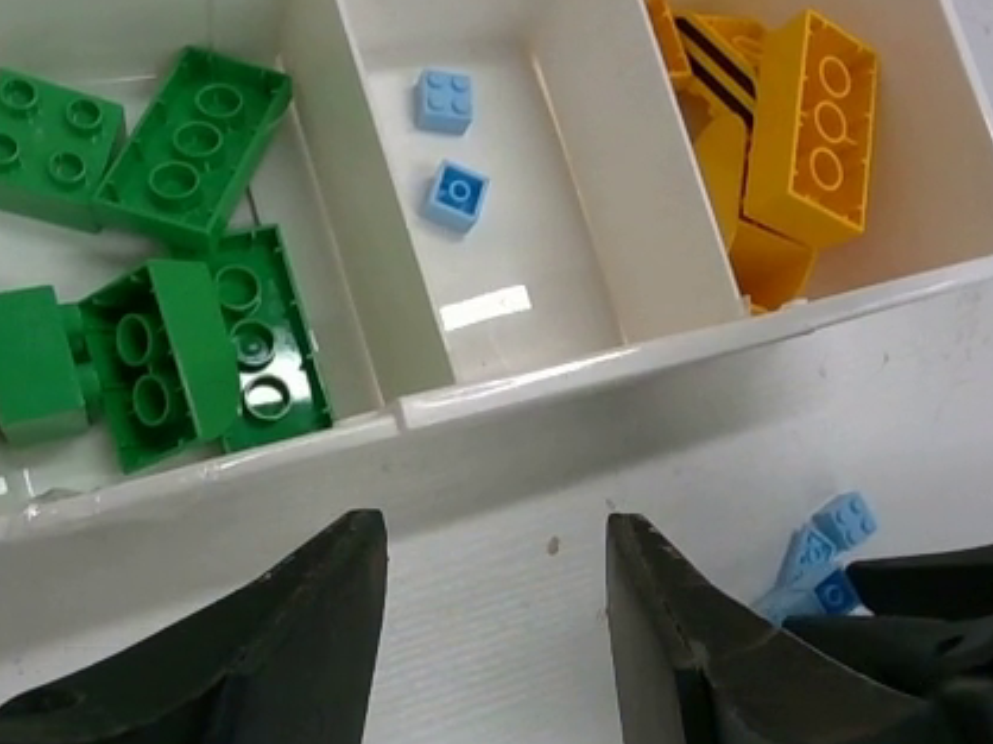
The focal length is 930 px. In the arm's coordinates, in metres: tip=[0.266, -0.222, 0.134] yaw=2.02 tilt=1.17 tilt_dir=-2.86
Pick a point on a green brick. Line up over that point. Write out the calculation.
Green brick: pixel (46, 146)
Going straight down, the gripper lands at: (360, 593)
Gap right in the picture ≈ -0.091 m
Gap up in the picture ≈ 0.110 m
Picture right, in the arm's axes = (cos(yaw), sin(yaw)) = (cos(2.02), sin(2.02)) = (-0.434, 0.901)
Picture up, in the arm's axes = (-sin(yaw), cos(yaw)) = (-0.901, -0.434)
Move = gap right · picture right + gap up · picture up = -0.091 · (-0.434, 0.901) + 0.110 · (-0.901, -0.434) = (-0.060, -0.130) m
Target = tip + move = (0.266, -0.222) + (-0.060, -0.130) = (0.206, -0.352) m
Distance to move = √((-0.060)² + (-0.130)²) = 0.143 m
Already lined up (within 0.02 m)? 0.143 ≥ 0.02, so no
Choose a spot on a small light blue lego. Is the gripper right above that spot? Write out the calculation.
Small light blue lego: pixel (447, 98)
Going straight down, the gripper lands at: (360, 593)
Gap right in the picture ≈ 0.016 m
Gap up in the picture ≈ 0.153 m
Picture right, in the arm's axes = (cos(yaw), sin(yaw)) = (cos(2.02), sin(2.02)) = (-0.434, 0.901)
Picture up, in the arm's axes = (-sin(yaw), cos(yaw)) = (-0.901, -0.434)
Move = gap right · picture right + gap up · picture up = 0.016 · (-0.434, 0.901) + 0.153 · (-0.901, -0.434) = (-0.145, -0.052) m
Target = tip + move = (0.266, -0.222) + (-0.145, -0.052) = (0.121, -0.274) m
Distance to move = √((-0.145)² + (-0.052)²) = 0.154 m
Lined up (within 0.02 m)? 0.154 ≥ 0.02, so no
